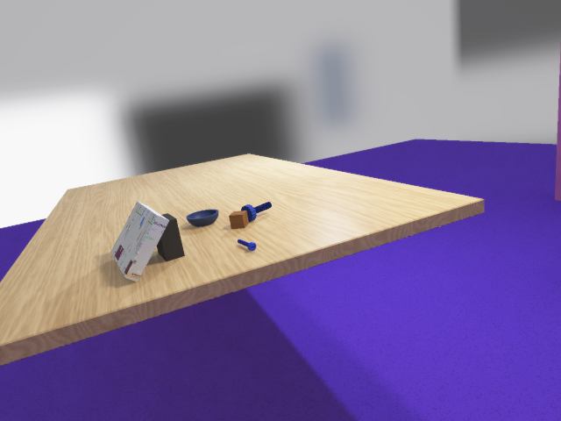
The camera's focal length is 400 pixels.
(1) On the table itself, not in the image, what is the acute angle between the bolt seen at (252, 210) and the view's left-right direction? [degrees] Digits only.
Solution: 48
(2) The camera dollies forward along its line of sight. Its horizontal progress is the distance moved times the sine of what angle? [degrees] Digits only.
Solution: 75
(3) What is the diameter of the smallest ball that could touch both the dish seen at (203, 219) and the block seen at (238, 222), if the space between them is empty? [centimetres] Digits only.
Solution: 5.4
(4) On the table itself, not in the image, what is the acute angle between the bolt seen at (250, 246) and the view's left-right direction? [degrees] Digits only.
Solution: 55
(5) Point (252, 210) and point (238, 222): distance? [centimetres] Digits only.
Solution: 4.5
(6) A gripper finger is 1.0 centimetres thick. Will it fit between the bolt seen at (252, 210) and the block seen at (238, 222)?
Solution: No.
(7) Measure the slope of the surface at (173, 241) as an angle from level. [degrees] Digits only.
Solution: 90
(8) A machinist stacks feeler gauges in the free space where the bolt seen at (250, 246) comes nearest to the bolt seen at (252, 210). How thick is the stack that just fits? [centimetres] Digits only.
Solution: 12.9
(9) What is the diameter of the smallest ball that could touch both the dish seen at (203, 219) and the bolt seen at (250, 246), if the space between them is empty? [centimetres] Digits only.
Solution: 17.2
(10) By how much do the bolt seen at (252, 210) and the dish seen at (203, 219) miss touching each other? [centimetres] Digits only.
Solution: 5.9
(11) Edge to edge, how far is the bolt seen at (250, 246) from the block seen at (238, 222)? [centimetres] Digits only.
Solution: 9.9
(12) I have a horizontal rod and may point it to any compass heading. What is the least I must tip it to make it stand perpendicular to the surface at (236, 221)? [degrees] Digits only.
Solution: 0
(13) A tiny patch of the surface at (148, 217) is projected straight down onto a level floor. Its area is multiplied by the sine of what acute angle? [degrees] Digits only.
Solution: 40
